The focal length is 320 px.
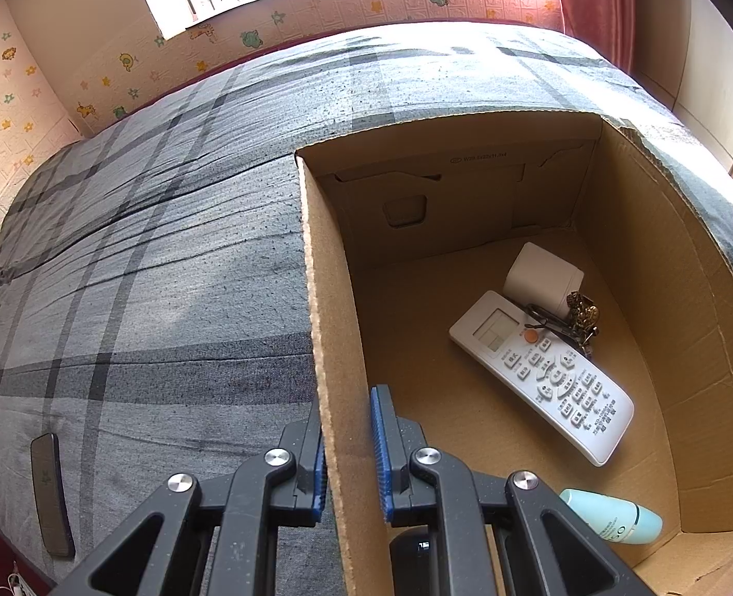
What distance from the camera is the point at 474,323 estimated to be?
197 millimetres

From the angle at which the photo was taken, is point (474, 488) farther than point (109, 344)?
No

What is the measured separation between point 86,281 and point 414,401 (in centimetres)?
45.4

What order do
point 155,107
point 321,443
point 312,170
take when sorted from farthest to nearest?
point 155,107, point 312,170, point 321,443

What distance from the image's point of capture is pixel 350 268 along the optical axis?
24.2 cm

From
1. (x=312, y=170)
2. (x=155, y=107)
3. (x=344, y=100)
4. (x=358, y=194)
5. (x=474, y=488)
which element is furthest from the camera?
(x=155, y=107)

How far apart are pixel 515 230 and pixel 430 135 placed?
0.385 feet

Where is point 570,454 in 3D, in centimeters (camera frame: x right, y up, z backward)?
(13.0, -9.6, -15.2)

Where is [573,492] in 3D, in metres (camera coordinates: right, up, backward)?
(0.120, -0.107, -0.127)

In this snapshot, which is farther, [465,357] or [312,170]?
[465,357]

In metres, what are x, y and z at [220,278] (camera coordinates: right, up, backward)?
(-0.136, 0.019, -0.275)

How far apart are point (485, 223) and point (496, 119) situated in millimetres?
87

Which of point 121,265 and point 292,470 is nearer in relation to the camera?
point 292,470

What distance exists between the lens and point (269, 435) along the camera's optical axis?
191 mm

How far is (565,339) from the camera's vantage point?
0.572ft

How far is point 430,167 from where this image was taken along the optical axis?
18.3 centimetres

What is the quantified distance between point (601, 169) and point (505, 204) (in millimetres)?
88

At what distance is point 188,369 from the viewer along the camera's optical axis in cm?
22.8

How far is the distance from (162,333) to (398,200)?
23.8cm

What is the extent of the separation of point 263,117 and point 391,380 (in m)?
0.46

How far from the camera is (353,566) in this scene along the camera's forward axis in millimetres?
63

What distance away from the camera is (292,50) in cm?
60.4

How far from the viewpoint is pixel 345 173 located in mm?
177
